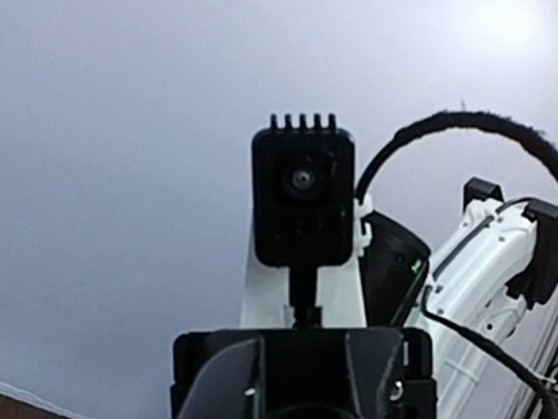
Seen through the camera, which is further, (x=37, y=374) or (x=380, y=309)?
(x=37, y=374)

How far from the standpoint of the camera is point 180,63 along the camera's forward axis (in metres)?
0.63

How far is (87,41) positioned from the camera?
0.62 metres

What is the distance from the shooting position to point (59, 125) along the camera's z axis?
0.63 m

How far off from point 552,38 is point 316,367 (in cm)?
66.4

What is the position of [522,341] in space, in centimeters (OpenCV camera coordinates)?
(34.4, 17.9, 67.6)

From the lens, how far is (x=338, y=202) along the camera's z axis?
0.618 ft

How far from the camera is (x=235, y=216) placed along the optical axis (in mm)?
649

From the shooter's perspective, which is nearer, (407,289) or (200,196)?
(407,289)

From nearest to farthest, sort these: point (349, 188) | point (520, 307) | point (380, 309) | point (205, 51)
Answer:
point (349, 188) → point (380, 309) → point (520, 307) → point (205, 51)

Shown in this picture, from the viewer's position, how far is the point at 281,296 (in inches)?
7.93

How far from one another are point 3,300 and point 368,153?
0.52 m

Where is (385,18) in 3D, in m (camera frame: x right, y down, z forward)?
(0.130, -0.245, 0.636)

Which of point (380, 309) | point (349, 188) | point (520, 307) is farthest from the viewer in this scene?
point (520, 307)

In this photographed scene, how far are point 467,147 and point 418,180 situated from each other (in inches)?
3.14

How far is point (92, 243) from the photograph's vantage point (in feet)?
2.12

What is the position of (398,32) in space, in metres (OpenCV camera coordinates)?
(0.146, -0.227, 0.638)

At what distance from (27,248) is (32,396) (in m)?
0.21

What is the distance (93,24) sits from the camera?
2.046 feet

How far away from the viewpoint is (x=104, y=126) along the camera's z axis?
0.64 metres

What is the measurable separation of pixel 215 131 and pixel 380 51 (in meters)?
0.23

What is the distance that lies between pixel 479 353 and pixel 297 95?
369 millimetres

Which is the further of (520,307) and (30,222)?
(30,222)
